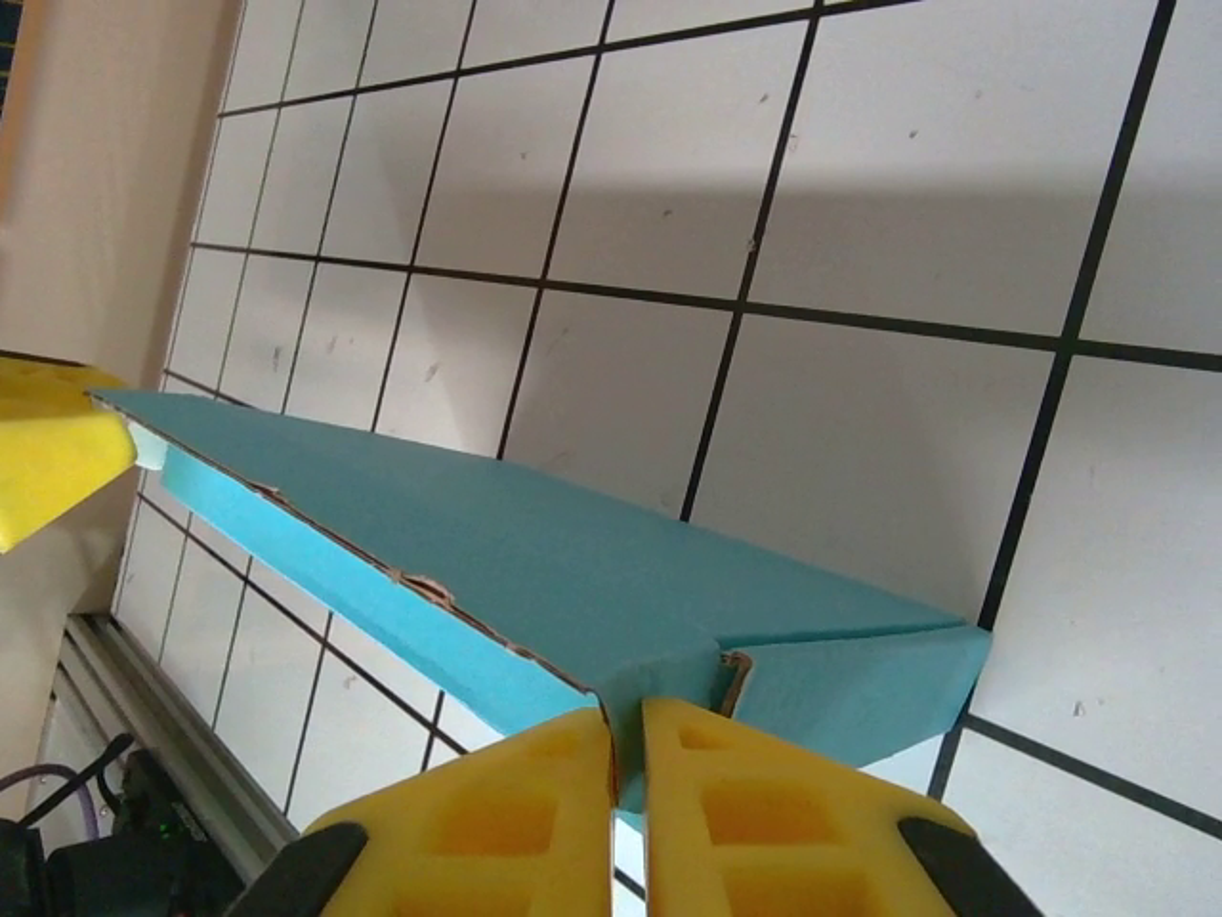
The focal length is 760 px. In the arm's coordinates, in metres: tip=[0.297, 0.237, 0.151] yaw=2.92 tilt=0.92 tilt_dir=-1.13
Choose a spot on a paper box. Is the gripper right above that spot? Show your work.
Paper box: at (545, 597)
Where the gripper would land: (823, 707)
Gap right in the image ≈ -0.022 m
Gap up in the image ≈ 0.019 m
Image right, in the arm's axes = (cos(yaw), sin(yaw)) = (cos(2.92), sin(2.92)) = (-0.976, 0.220)
Image up, in the arm's axes = (-sin(yaw), cos(yaw)) = (-0.220, -0.976)
Move = gap right × image right + gap up × image up = -0.022 × (-0.976, 0.220) + 0.019 × (-0.220, -0.976) = (0.017, -0.023) m
Target = tip + move = (0.297, 0.237) + (0.017, -0.023) = (0.314, 0.214) m
Length of the move = √(0.017² + (-0.023)²) = 0.029 m
Lined up (within 0.02 m)? 0.029 ≥ 0.02, so no
